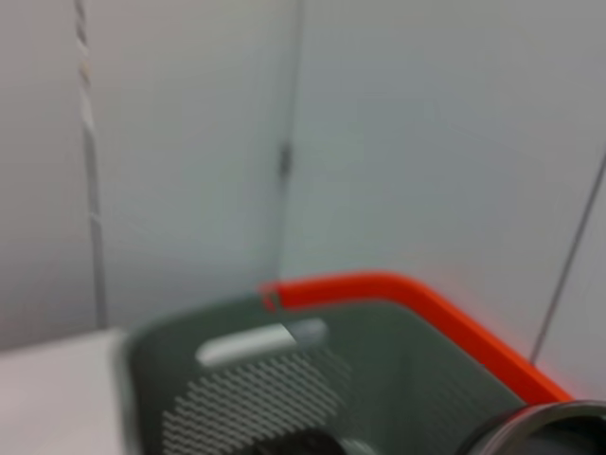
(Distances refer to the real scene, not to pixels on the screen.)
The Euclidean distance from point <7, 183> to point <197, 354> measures 0.361 meters.
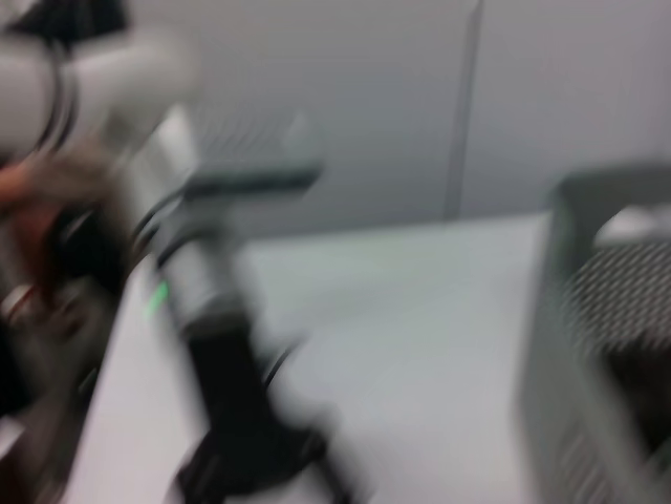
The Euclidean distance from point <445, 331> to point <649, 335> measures 0.179 meters.
